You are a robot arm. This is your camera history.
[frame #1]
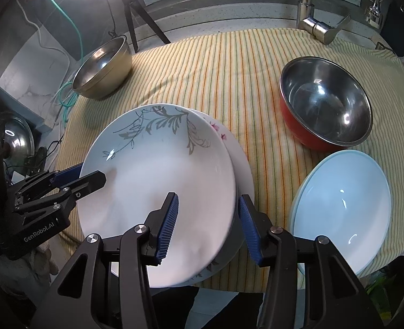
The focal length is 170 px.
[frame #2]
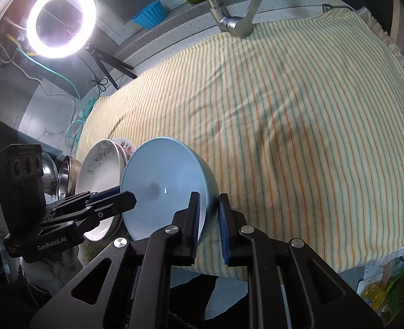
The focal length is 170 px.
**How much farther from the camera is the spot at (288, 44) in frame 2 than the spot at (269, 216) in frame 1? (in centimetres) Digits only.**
4.0

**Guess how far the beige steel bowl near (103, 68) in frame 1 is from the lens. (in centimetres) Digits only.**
20.4

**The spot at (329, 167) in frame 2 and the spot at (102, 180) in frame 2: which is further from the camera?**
spot at (102, 180) in frame 2

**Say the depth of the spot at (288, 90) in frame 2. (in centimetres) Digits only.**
18.1

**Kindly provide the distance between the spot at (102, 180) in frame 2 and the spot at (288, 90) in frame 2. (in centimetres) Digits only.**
35.3

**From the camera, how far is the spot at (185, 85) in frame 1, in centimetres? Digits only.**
22.8

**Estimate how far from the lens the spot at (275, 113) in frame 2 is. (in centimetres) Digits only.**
18.4

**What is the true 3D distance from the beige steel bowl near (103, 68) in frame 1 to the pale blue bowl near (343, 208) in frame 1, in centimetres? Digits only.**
37.2

